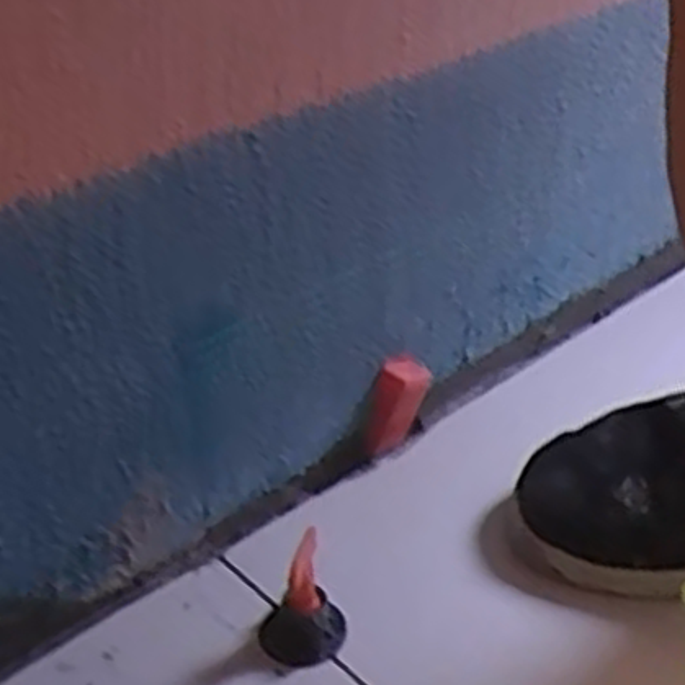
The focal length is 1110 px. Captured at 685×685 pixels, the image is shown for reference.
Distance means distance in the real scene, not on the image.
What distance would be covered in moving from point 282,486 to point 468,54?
202 mm

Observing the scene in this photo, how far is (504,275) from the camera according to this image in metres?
0.551

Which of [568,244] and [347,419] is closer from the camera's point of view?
[347,419]

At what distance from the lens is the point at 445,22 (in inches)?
17.34

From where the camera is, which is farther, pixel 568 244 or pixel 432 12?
pixel 568 244

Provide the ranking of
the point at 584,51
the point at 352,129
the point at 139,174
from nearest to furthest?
the point at 139,174 < the point at 352,129 < the point at 584,51

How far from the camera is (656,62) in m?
0.543

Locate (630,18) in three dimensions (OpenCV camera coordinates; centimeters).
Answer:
(13.2, -14.7, 51.5)

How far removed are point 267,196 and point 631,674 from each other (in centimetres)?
22.8

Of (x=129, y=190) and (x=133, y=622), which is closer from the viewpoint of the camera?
(x=129, y=190)

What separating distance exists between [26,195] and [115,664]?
0.189 meters

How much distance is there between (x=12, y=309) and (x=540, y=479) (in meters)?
0.245

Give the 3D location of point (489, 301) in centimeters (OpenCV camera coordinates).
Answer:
(7.3, -2.0, 55.2)

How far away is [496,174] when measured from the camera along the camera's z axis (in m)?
0.506

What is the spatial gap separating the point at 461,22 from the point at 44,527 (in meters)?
0.252

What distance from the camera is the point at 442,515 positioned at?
75.4 cm

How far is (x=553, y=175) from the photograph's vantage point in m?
0.537

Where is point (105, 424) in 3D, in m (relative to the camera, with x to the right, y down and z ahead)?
(-0.085, 0.030, 0.401)

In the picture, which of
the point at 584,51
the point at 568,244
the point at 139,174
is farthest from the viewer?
the point at 568,244

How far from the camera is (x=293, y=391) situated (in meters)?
0.471

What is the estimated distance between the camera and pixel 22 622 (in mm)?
419

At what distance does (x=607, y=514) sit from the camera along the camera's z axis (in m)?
0.461

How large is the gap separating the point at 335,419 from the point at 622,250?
8.50 inches
